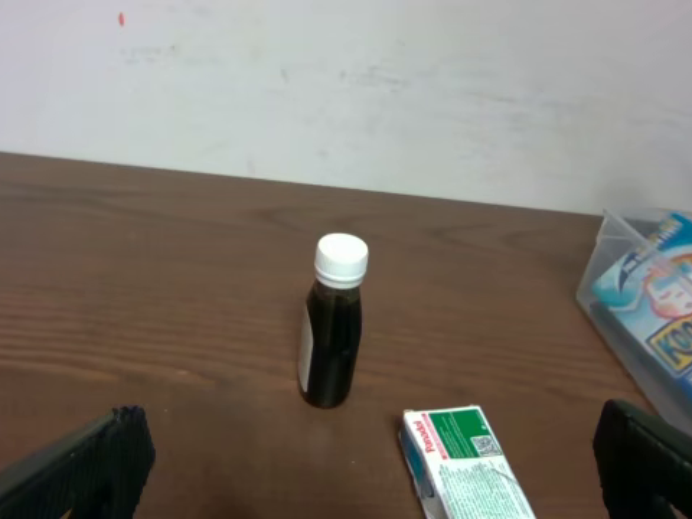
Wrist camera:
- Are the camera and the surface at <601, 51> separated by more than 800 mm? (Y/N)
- N
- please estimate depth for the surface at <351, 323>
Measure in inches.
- 11.1 in
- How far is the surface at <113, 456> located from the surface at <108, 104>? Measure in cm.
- 57.9 cm
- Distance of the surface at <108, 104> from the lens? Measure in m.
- 0.562 m
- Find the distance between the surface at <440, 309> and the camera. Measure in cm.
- 42.3 cm
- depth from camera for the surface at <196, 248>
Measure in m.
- 0.458 m
